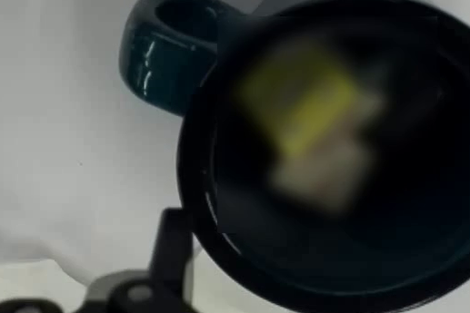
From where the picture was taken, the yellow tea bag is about 20 centimeters away.
